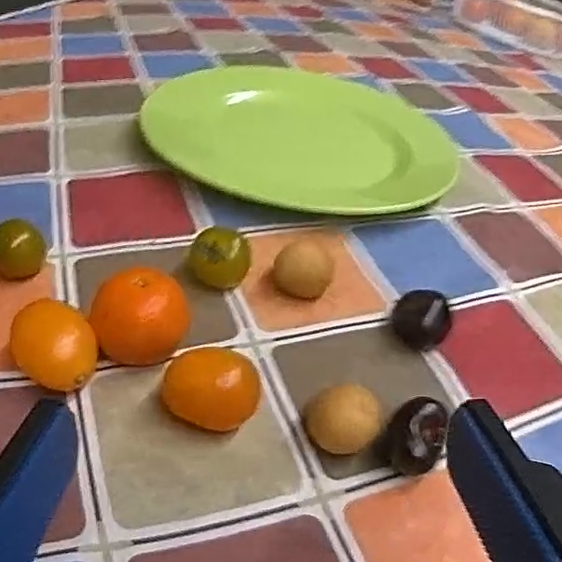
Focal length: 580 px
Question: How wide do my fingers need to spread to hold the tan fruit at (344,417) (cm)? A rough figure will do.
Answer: 3 centimeters

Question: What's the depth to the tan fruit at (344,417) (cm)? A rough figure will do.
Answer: 19 centimeters

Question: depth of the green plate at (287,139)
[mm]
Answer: 395 millimeters

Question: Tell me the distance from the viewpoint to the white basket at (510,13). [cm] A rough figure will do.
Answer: 80 centimeters

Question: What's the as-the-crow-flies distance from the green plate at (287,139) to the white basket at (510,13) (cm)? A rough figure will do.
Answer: 63 centimeters

